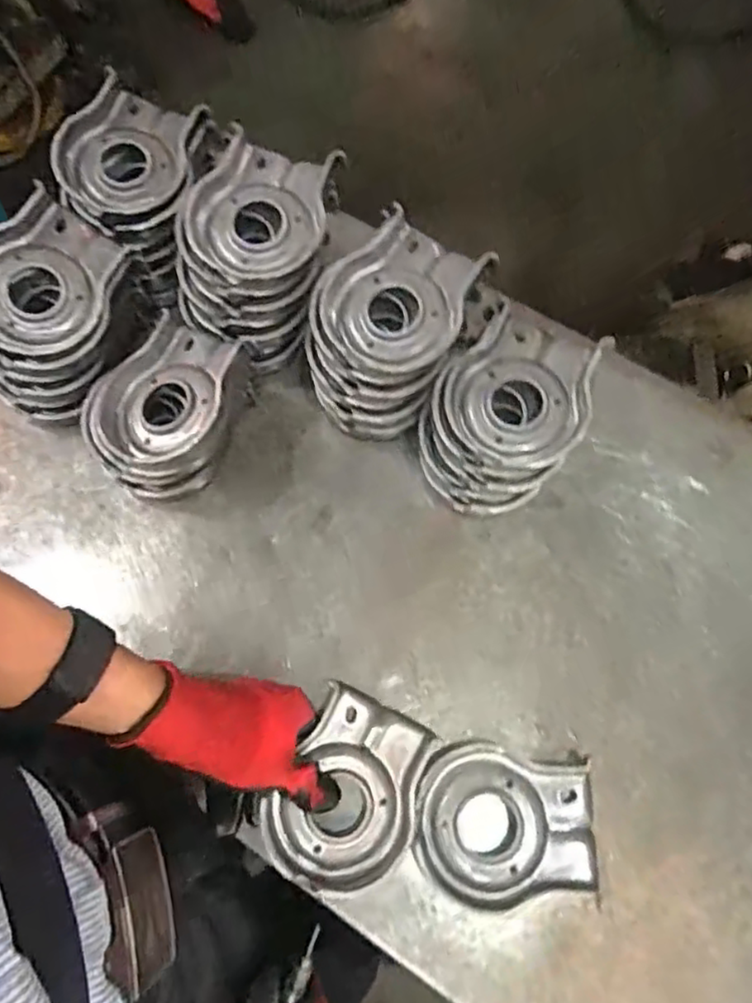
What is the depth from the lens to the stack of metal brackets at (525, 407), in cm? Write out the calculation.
Edge pixels: (546, 330), (462, 513)
Physical size parallel to the image plane ≈ 16.1 cm
Size in pixels = √((546 − 462)² + (513 − 330)²) = 201 px
Focal length ≈ 660 px
Distance from the camera = focal length × physical size ÷ size in pixels = 660 × 16.1 ÷ 201 = 52.9 cm
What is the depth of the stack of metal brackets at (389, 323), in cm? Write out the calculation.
Edge pixels: (425, 234), (330, 421)
Physical size parallel to the image plane ≈ 17.0 cm
Size in pixels = √((425 − 330)² + (421 − 234)²) = 210 px
Distance from the camera = focal length × physical size ÷ size in pixels = 660 × 17.0 ÷ 210 = 53.4 cm
